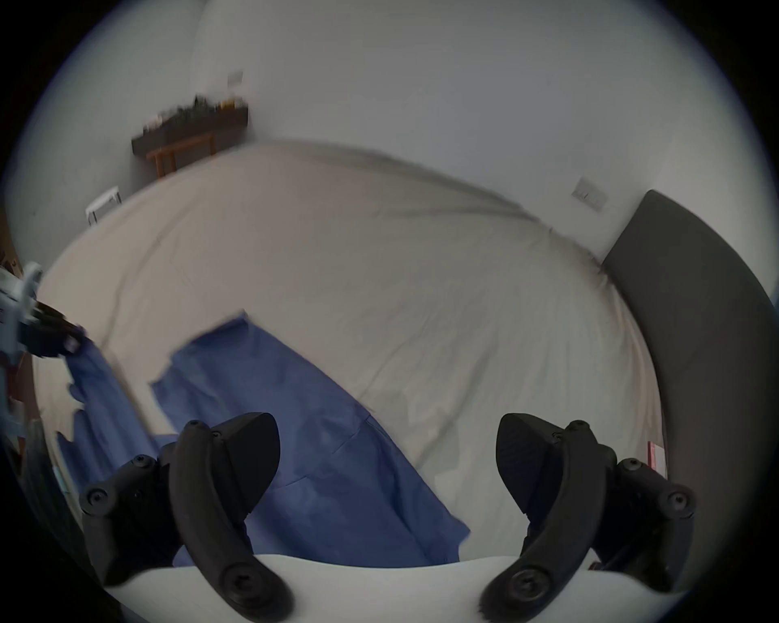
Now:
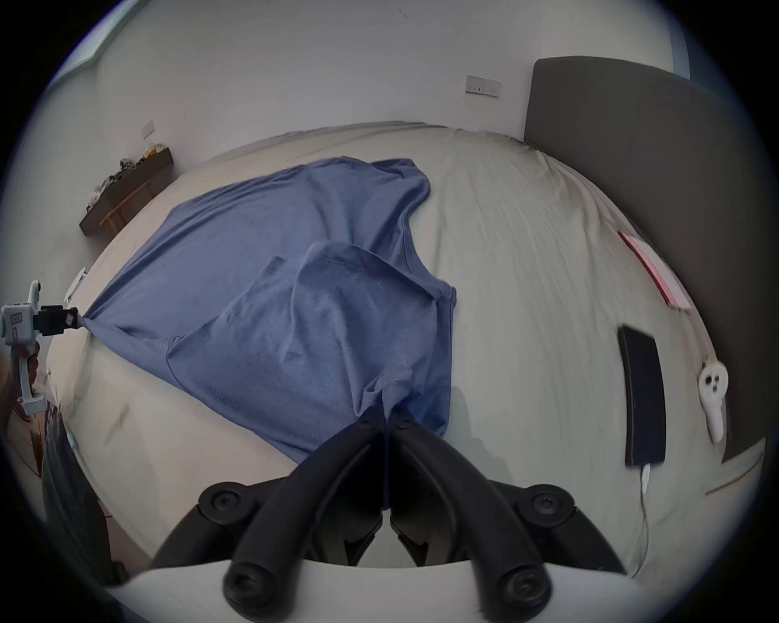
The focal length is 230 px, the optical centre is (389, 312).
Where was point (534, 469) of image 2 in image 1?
out of view
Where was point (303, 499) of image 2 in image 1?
on the gripper
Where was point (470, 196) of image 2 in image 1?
[562, 406]
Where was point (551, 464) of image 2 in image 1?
out of view
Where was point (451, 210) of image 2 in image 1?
hidden
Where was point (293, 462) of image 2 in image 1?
out of view
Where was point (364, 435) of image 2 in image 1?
on the gripper
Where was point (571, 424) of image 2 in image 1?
out of view
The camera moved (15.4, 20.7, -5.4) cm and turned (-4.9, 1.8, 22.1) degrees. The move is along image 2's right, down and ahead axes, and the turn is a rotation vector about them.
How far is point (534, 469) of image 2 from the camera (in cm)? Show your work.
Same point in image 1: out of view, so can't triangulate
Estimated depth ≈ 11.6 cm
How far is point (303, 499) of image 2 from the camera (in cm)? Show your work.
Same point in image 1: it moves with the camera, so can't triangulate
Estimated depth ≈ 4.6 cm
